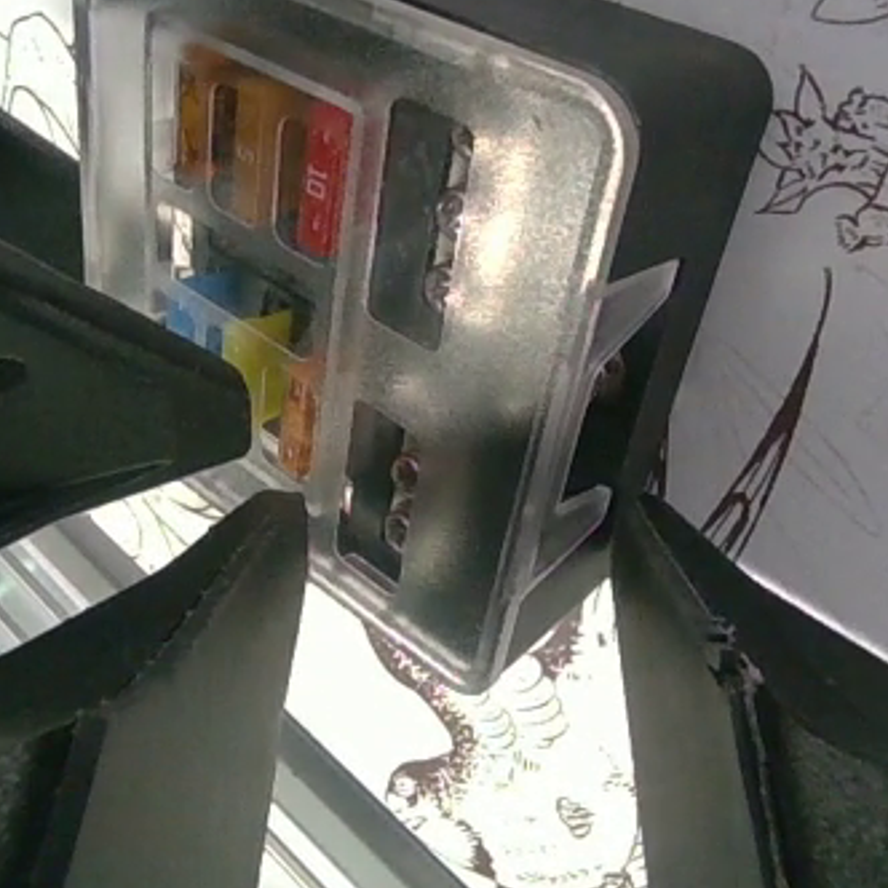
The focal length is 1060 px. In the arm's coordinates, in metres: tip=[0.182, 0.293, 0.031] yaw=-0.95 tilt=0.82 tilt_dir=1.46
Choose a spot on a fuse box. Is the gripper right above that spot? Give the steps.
Fuse box: at (407, 199)
Spot straight below the gripper: (428, 518)
Gap right in the image ≈ 0.007 m
Gap up in the image ≈ 0.047 m
Image right, in the arm's axes = (cos(yaw), sin(yaw)) = (cos(-0.95), sin(-0.95)) = (0.582, -0.813)
Image up, in the arm's axes = (-sin(yaw), cos(yaw)) = (0.813, 0.582)
Move = gap right × image right + gap up × image up = 0.007 × (0.582, -0.813) + 0.047 × (0.813, 0.582) = (0.042, 0.022) m
Target = tip + move = (0.182, 0.293) + (0.042, 0.022) = (0.224, 0.315) m
Distance to move = √(0.042² + 0.022²) = 0.047 m
Lined up (within 0.02 m)? 0.047 ≥ 0.02, so no
